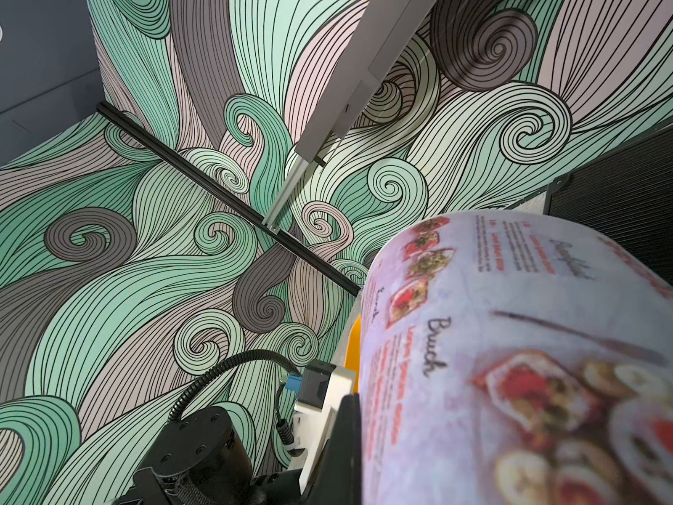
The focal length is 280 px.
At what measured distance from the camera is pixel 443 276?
0.305ft

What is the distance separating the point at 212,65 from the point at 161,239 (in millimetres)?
444

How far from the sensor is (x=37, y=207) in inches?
28.51

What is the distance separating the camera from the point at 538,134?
0.461 metres

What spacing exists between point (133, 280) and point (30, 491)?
1.285ft

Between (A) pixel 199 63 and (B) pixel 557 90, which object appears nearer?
(B) pixel 557 90

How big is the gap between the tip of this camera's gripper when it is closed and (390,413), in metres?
0.026

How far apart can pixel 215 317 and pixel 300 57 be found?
0.640 metres

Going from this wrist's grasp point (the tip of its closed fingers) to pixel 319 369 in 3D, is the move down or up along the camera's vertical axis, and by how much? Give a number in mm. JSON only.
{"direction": "down", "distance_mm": 48}

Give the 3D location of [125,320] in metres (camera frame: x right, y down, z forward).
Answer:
(-0.498, 0.150, 0.719)

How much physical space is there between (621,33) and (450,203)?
347 mm

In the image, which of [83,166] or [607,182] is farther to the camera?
[83,166]

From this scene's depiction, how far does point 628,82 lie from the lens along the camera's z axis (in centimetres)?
36.8

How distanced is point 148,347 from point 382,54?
0.770 metres

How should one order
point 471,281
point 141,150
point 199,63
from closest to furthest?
point 471,281 → point 199,63 → point 141,150

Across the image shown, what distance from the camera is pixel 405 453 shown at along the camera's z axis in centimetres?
6.3

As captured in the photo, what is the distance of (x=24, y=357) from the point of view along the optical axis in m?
0.626

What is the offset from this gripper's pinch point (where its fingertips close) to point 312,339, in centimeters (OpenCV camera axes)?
(-8.1, 21.2, 83.5)

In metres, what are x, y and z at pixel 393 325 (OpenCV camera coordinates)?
(0.019, 0.022, 0.091)

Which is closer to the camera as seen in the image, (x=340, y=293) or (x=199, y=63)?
(x=199, y=63)

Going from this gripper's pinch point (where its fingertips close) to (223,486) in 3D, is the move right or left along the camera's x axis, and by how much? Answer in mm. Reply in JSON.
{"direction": "left", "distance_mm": 96}

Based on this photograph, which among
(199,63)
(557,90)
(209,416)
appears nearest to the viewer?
(209,416)

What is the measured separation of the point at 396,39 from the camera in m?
0.333

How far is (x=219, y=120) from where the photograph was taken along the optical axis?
75.6cm

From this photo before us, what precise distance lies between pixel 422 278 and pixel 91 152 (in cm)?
102.5

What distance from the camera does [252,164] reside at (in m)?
0.813

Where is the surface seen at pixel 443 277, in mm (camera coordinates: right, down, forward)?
(37, 8, 93)
